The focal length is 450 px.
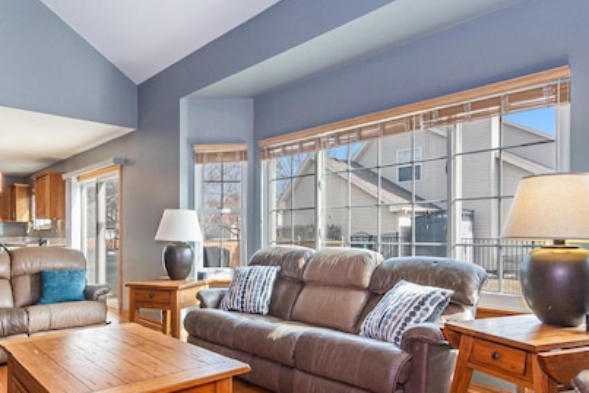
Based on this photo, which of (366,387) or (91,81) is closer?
(366,387)

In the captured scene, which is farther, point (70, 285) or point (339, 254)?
point (70, 285)

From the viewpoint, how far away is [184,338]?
4.11 meters

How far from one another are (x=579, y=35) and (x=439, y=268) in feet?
5.05

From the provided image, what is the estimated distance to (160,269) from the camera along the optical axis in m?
4.92

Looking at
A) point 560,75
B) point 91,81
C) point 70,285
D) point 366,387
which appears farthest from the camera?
point 91,81

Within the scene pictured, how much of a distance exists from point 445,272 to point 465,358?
740 mm

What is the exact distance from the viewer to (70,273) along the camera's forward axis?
4.04 m

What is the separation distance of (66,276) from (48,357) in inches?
84.7

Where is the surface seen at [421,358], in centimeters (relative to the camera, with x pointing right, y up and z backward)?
(62, -80, -222)

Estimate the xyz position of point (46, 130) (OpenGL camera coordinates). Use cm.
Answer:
(-304, 80, -534)

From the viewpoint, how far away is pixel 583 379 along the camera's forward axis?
149 cm

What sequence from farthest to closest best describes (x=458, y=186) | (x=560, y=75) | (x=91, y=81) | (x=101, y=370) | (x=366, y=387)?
(x=91, y=81), (x=458, y=186), (x=560, y=75), (x=366, y=387), (x=101, y=370)

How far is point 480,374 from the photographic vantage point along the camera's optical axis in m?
3.06

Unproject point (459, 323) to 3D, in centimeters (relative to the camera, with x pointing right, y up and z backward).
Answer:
(78, -61, -219)

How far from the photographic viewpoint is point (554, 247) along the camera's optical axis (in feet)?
7.30

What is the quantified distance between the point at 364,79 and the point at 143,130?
2778 mm

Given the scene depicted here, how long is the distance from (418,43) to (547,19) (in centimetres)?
85

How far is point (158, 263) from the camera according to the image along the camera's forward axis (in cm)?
494

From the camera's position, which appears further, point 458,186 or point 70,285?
point 70,285

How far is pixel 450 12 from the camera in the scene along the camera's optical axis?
3.16 metres

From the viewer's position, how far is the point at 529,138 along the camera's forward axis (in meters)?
3.07

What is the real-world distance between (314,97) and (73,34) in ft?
9.19
